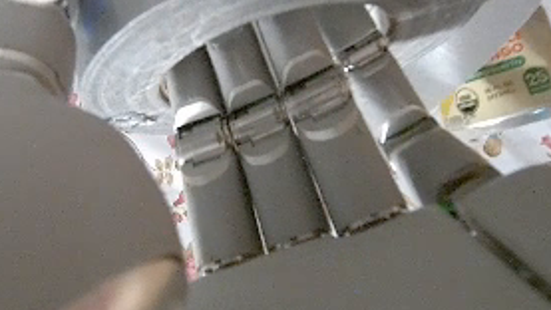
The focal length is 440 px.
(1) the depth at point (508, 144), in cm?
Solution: ~52.1 cm
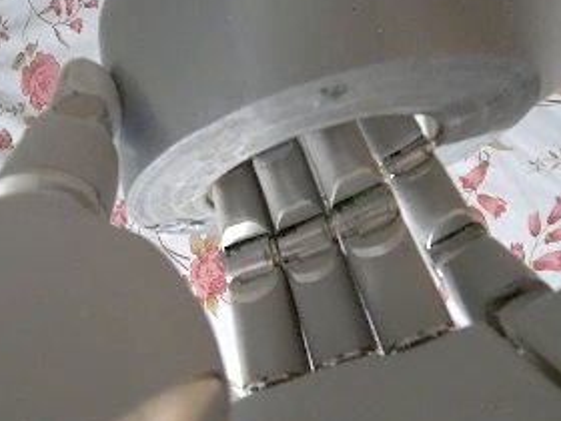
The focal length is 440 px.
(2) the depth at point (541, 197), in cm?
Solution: ~47.0 cm
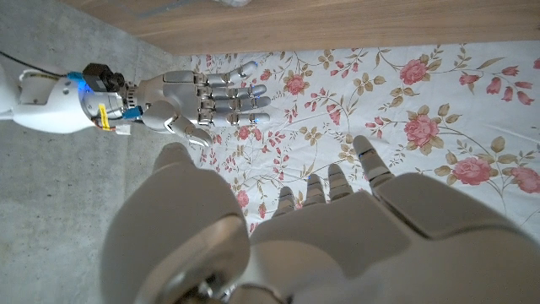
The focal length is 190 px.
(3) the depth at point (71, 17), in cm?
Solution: ~62.9 cm
